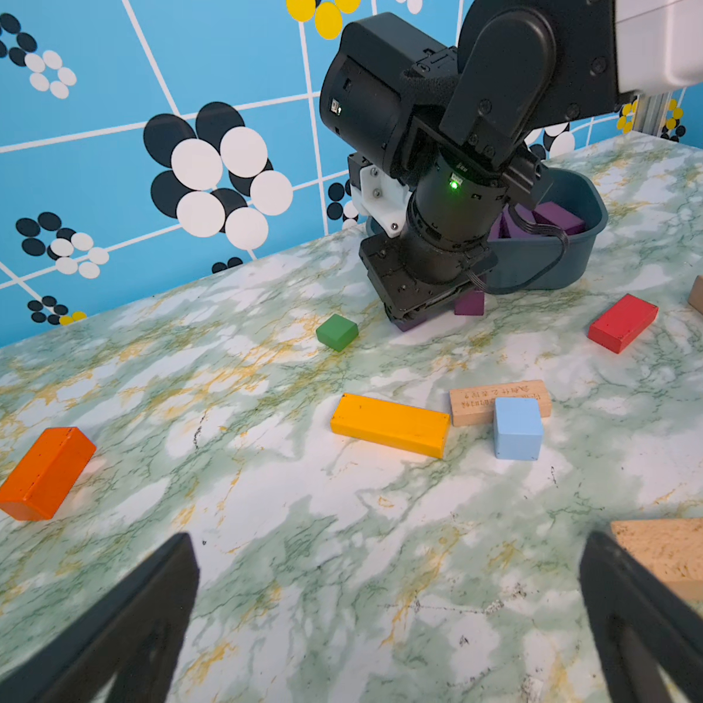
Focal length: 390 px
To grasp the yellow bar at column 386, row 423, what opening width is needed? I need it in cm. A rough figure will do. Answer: My estimate is 3 centimetres.
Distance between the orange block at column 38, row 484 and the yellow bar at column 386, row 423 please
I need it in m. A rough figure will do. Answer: Around 0.26 metres.
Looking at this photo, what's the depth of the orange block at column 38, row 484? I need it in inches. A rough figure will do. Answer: Maybe 11 inches.
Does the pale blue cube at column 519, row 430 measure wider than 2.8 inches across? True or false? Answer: False.
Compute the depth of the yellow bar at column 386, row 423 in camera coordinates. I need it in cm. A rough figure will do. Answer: I'd estimate 31 centimetres.
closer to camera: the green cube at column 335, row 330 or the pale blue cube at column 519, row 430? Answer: Going with the pale blue cube.
